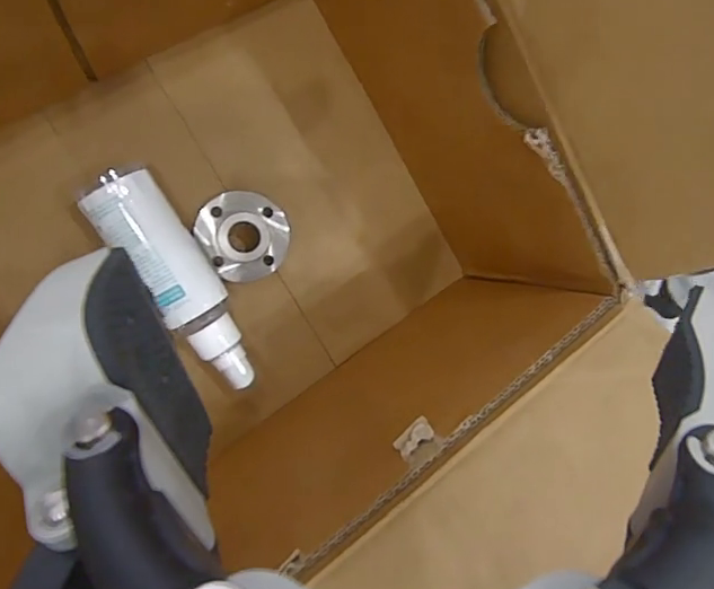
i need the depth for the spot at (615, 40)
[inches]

Maybe 7.9 in.

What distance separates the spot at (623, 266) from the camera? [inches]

Somewhere near 10.2 in.

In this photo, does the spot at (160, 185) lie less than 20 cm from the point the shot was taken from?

No.

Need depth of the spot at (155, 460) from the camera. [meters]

Roughly 0.087 m.

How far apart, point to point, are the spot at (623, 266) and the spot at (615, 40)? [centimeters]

Around 11.1 cm.

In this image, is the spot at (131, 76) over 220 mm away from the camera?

Yes.

